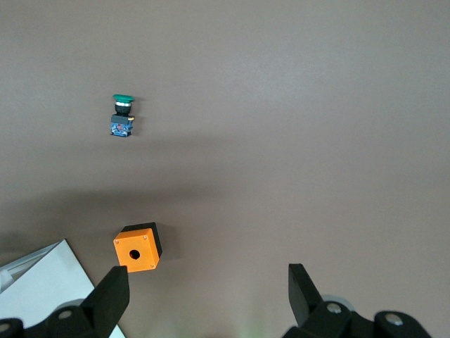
lateral delta fingertips to the orange box located at <136, 243>
[meters] A rough figure will do. Use a full sentence.
Laterally, the orange box located at <136, 243> lies away from the gripper tips by 0.17 meters left.

Along the gripper's forward direction, how far do the fingertips have left to the orange box located at <136, 243>? [meters] A rough figure will do. Use a full sentence.
Moving straight along its axis, the tool tip reaches the level of the orange box located at <136, 243> after 0.37 meters.

